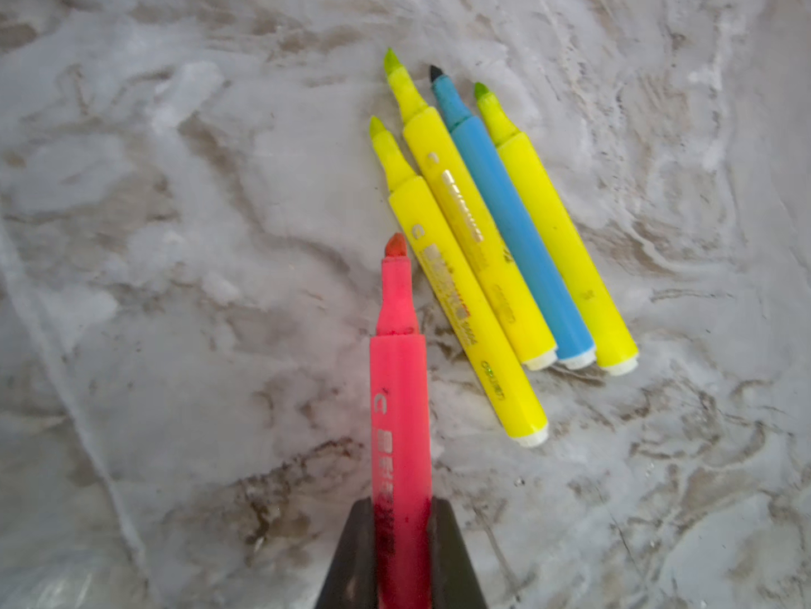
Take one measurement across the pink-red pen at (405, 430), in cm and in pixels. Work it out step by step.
Real size ≈ 1.4 cm
Edge pixels: (372, 432), (428, 430)
Apparent size = √((428 - 372)² + (432 - 430)²) = 56 px
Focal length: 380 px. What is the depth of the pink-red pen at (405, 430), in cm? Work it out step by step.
Depth = focal length × real size / apparent size = 380 × 1.4 / 56 = 9.5 cm
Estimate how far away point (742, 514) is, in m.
0.17
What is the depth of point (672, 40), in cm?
20.2
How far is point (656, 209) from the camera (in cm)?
18.3
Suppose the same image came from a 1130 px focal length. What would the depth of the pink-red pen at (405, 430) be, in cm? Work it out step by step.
Depth = focal length × real size / apparent size = 1130 × 1.4 / 56 = 28.2 cm
